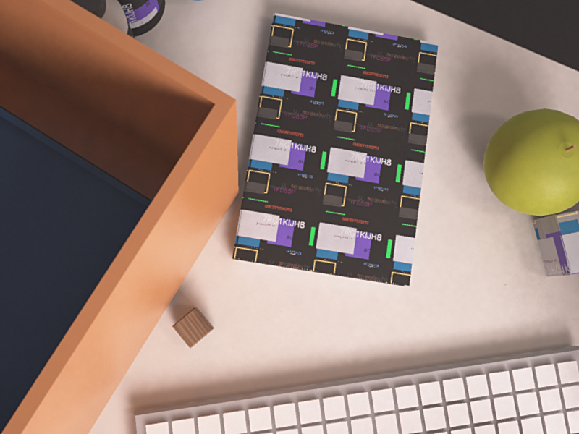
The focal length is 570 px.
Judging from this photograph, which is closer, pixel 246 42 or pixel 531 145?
pixel 531 145

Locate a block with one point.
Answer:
[192,327]

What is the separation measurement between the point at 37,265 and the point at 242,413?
18.3cm

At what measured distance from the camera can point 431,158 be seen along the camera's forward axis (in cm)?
48.6

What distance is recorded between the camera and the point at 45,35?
0.31m

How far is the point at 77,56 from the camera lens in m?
0.31

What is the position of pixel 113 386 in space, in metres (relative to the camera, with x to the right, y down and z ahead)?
(-0.128, 0.124, 0.417)

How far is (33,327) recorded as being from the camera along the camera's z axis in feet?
1.31

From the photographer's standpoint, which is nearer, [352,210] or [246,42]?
[352,210]

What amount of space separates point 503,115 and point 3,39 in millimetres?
397

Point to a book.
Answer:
[337, 152]

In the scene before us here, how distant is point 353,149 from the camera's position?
1.525 feet

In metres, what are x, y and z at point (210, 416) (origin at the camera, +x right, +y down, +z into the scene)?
(-0.059, 0.149, 0.425)

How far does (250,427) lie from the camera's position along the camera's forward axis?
1.407ft

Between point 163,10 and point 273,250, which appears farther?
point 163,10

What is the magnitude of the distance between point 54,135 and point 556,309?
43.8 centimetres

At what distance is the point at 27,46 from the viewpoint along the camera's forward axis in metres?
0.36

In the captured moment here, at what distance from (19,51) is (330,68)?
0.768ft

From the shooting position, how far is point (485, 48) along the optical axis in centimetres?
50.5
